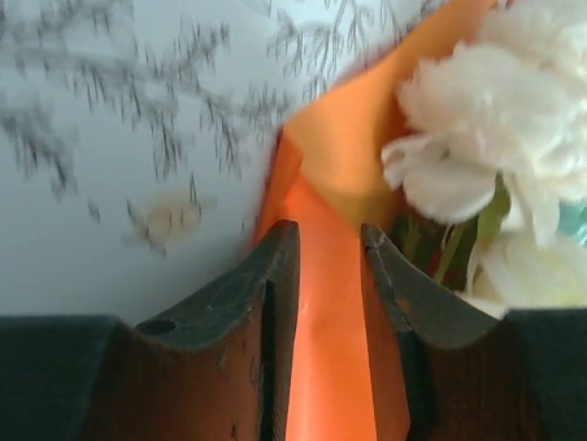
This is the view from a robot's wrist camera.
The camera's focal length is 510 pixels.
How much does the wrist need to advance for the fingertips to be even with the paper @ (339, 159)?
0.025 meters.
